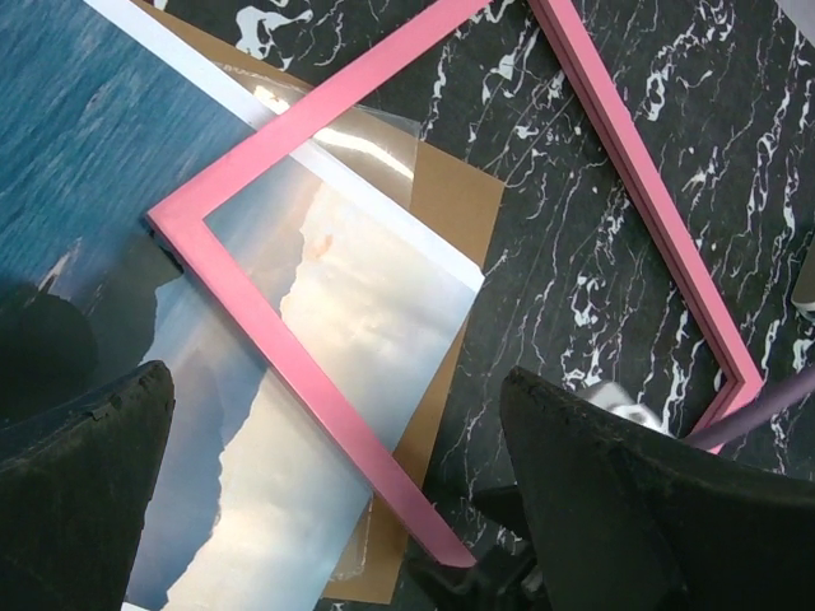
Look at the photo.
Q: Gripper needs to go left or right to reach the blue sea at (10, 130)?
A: left
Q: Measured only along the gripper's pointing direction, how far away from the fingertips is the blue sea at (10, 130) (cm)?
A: 16.5
